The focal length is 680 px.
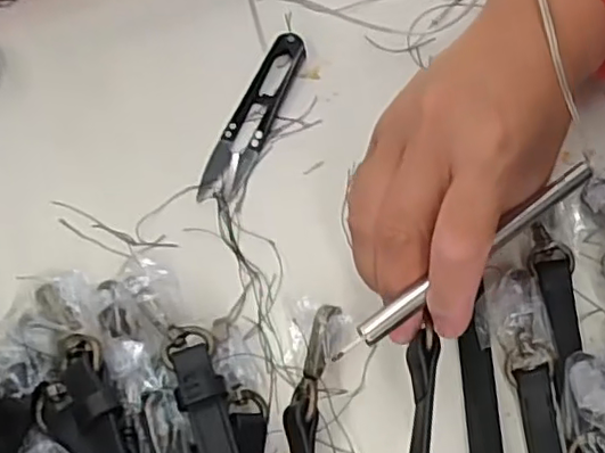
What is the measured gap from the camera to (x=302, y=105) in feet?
1.263

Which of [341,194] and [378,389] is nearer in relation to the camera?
[378,389]

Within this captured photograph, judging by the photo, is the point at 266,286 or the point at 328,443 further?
the point at 266,286

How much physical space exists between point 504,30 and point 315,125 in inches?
4.97

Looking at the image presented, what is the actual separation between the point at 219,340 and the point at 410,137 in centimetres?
13.7

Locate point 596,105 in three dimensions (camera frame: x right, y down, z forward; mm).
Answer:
(159, -67, 352)

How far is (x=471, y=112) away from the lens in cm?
25.0

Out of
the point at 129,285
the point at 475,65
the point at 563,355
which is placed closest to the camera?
the point at 475,65

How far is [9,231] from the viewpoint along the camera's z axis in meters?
0.390

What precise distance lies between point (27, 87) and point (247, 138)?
0.405 ft

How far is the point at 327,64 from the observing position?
15.45 inches

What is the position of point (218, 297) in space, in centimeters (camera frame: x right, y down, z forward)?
(-3.9, 3.6, 35.7)

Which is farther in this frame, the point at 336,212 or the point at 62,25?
the point at 62,25

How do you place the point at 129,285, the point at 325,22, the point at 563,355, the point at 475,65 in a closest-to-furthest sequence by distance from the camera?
the point at 475,65, the point at 563,355, the point at 129,285, the point at 325,22

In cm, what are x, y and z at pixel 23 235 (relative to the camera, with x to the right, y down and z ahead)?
(-13.6, 0.6, 38.8)

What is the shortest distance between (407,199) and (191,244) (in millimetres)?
145

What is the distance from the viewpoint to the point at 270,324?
1.135ft

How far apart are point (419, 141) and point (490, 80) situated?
0.130 feet

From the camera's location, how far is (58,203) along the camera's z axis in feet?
1.280

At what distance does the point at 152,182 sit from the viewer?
1.265 ft

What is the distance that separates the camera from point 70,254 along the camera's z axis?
380 mm

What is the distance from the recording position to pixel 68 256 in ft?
1.246
